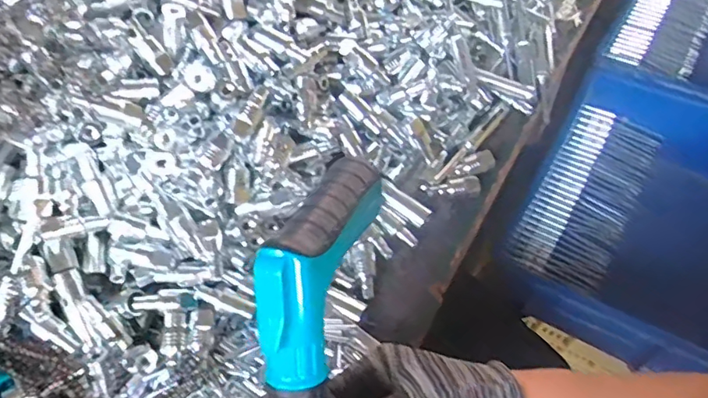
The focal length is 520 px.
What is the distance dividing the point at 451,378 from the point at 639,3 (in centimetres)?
90.1

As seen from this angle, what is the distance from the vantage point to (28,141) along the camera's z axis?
16.76 inches

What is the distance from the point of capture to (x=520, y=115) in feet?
1.91

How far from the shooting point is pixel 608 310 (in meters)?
0.64

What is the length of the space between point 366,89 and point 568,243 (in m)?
0.46

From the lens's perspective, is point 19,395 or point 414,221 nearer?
point 19,395

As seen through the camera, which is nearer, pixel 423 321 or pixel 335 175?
pixel 335 175

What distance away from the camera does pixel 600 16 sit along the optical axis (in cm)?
90.5

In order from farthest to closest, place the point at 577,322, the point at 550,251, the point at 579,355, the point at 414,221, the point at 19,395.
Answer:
the point at 579,355, the point at 550,251, the point at 577,322, the point at 414,221, the point at 19,395

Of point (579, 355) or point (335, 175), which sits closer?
point (335, 175)

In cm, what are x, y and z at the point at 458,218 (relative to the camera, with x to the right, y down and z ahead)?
(10.4, 1.9, 52.5)

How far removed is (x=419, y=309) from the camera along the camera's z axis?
494 millimetres

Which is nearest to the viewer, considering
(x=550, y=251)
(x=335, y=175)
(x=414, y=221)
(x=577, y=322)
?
(x=335, y=175)

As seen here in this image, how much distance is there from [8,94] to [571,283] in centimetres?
72.9

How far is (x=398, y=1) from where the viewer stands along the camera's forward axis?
58.2 cm

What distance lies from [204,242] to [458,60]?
0.33 m

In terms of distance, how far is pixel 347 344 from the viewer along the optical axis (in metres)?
0.45

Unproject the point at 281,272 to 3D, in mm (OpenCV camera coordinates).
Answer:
(-35, 36, 255)

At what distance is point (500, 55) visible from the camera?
0.62 metres

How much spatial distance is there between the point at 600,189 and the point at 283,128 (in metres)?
0.59

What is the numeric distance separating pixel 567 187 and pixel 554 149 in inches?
2.67

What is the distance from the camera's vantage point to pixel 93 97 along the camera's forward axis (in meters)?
0.43

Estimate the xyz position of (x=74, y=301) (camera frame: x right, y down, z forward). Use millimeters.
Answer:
(-234, 86, 436)
